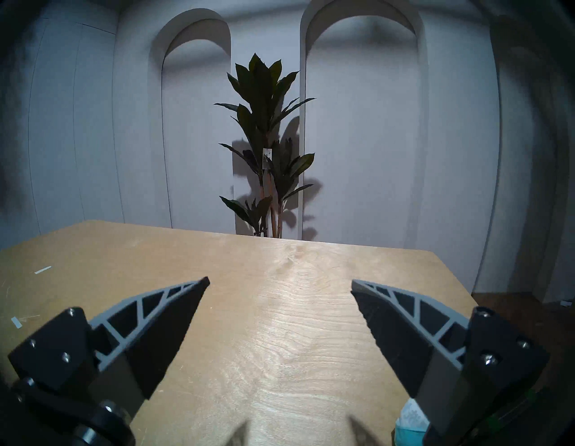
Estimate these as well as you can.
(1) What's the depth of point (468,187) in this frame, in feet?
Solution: ~4.0 ft
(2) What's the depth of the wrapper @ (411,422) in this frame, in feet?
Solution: ~0.4 ft
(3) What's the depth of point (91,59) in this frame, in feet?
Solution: ~4.5 ft
